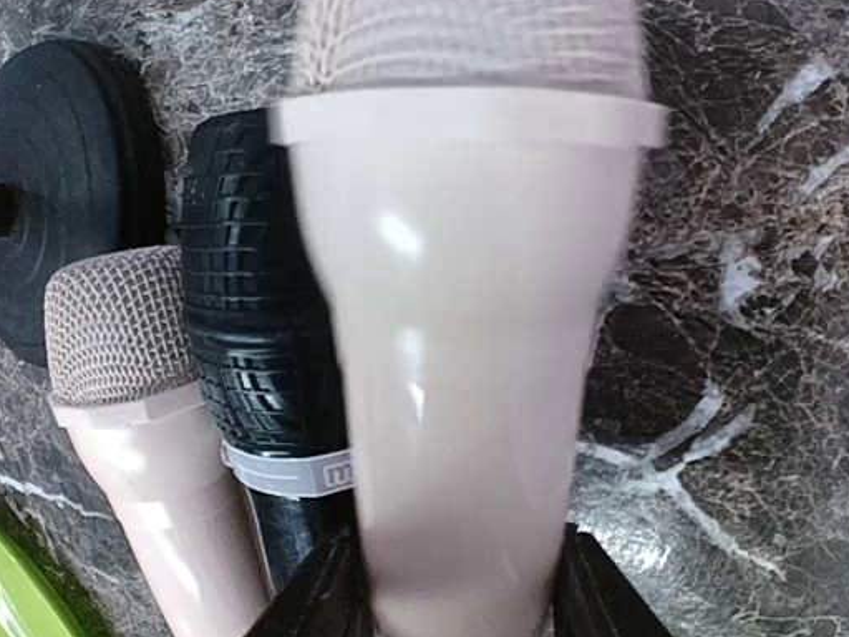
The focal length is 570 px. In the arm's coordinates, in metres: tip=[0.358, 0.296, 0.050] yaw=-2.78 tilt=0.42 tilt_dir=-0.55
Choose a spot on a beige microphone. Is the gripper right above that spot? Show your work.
Beige microphone: at (466, 121)
Going straight down, the gripper lands at: (456, 560)
Gap right in the image ≈ 0.009 m
Gap up in the image ≈ 0.071 m
Image right, in the arm's axes = (cos(yaw), sin(yaw)) = (cos(-2.78), sin(-2.78)) = (-0.935, -0.354)
Image up, in the arm's axes = (-sin(yaw), cos(yaw)) = (0.354, -0.935)
Move = gap right × image right + gap up × image up = 0.009 × (-0.935, -0.354) + 0.071 × (0.354, -0.935) = (0.017, -0.070) m
Goal = tip + move = (0.358, 0.296) + (0.017, -0.070) = (0.375, 0.226) m
Distance to move = √(0.017² + (-0.070)²) = 0.072 m
Lined up (within 0.02 m)? 0.072 ≥ 0.02, so no
